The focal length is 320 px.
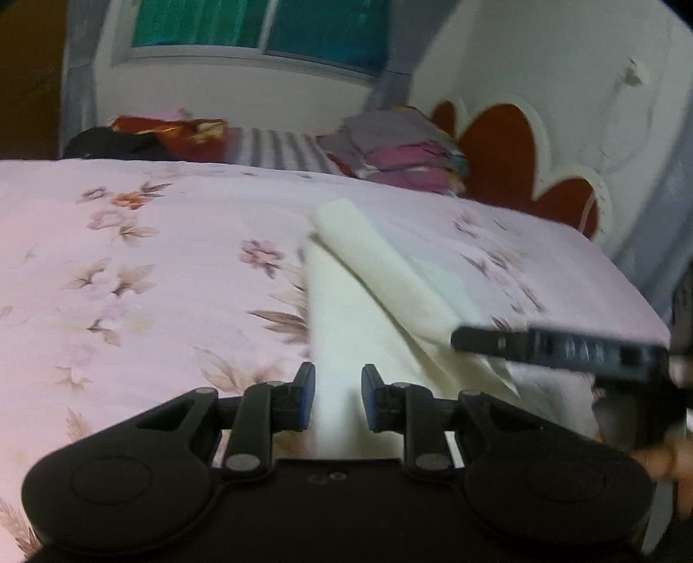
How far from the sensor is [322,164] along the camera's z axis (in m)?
1.399

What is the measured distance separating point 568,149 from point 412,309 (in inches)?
53.69

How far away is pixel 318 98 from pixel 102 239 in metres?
1.772

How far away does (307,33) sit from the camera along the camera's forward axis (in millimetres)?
1416

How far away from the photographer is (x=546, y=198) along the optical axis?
3.635 feet

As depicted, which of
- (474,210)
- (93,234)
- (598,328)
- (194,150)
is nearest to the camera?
(93,234)

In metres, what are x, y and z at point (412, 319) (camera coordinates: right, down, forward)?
(0.052, 0.019, 0.226)

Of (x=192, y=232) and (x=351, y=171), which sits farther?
(x=351, y=171)

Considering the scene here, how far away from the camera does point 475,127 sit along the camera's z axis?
57.85 inches

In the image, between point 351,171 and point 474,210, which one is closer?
point 474,210

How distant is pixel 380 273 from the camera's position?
0.245 metres

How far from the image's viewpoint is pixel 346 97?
5.599ft

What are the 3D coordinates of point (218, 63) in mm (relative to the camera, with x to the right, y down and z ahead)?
(-680, -1292, 1384)

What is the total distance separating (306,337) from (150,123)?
143.1 centimetres

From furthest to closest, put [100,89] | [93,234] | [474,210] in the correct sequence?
[100,89] → [474,210] → [93,234]

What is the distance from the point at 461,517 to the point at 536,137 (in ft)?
5.093

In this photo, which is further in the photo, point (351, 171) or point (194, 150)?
point (351, 171)

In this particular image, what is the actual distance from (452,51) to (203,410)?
2.320m

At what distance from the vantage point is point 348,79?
1.643 metres

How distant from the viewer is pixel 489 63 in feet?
4.500

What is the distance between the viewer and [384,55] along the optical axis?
1.605m

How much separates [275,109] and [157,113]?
2.301 ft

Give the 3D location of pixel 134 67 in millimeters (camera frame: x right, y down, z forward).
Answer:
(-1152, -1266, 1193)
